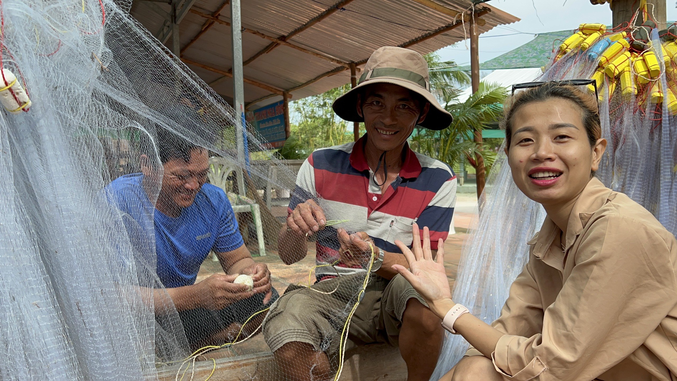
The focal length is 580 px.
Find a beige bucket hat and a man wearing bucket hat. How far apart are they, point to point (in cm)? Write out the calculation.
Beige bucket hat: pixel (395, 75), depth ≈ 164.2 cm
Man wearing bucket hat: pixel (377, 223), depth ≈ 164.7 cm
Gap across the image ≈ 42.4 cm
Depth gap = 164.7 − 164.2 = 0.5 cm
Distance = √(gap across the image² + depth gap²) = √(42.4² + 0.5²) = 42.4 cm
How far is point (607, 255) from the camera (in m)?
1.075
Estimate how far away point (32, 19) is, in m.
1.074
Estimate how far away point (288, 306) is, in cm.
150.8
